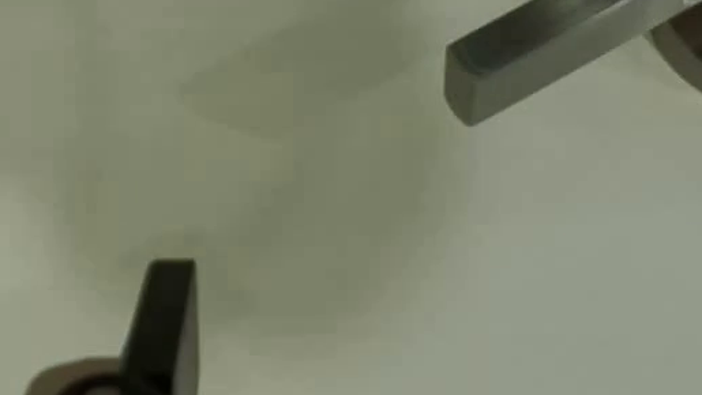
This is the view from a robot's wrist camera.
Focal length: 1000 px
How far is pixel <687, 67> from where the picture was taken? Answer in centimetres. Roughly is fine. 29 cm.
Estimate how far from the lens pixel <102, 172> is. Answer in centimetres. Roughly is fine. 29 cm.
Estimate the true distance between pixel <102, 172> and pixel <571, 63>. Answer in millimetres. 135 mm.
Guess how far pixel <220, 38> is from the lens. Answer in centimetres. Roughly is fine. 31 cm.
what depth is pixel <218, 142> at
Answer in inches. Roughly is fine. 11 in.
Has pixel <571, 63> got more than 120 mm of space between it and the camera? Yes.
